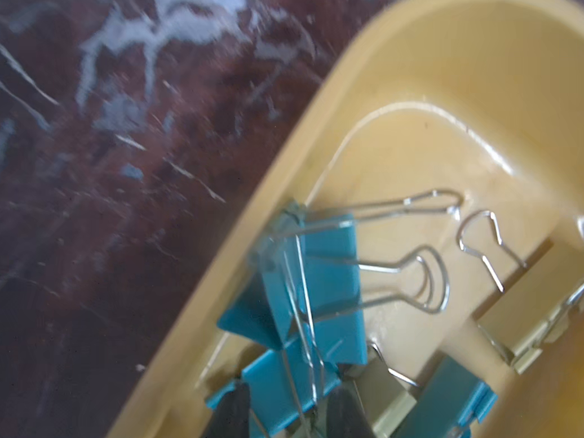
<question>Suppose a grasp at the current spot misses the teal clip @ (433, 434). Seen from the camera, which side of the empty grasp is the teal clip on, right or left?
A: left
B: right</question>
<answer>B</answer>
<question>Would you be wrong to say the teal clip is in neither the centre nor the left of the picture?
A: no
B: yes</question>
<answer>A</answer>
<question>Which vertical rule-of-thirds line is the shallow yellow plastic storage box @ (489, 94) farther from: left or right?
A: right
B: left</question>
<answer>B</answer>
